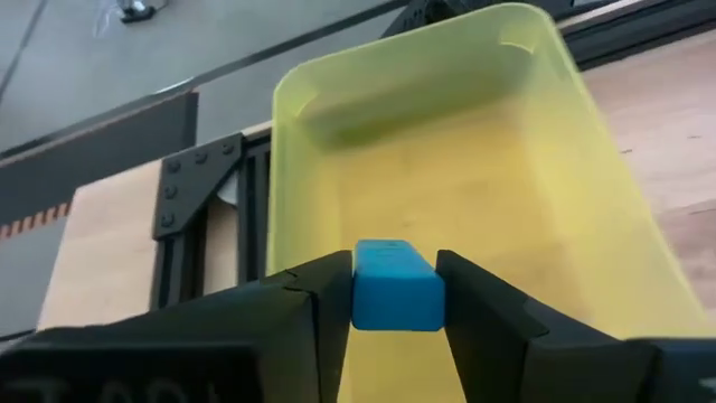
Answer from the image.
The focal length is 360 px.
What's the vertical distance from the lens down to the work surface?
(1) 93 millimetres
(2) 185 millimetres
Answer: 2
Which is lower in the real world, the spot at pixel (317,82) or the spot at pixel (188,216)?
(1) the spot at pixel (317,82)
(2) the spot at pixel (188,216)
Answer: 2
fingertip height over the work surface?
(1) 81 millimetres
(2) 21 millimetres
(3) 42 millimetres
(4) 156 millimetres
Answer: 1
